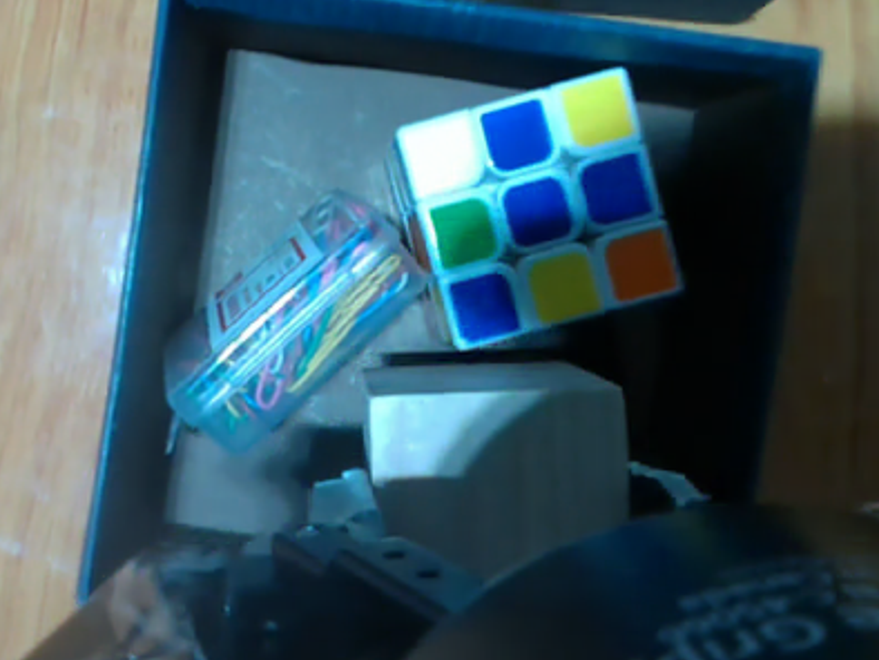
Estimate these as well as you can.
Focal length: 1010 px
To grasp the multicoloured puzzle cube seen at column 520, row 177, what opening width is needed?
About 5.7 cm across.
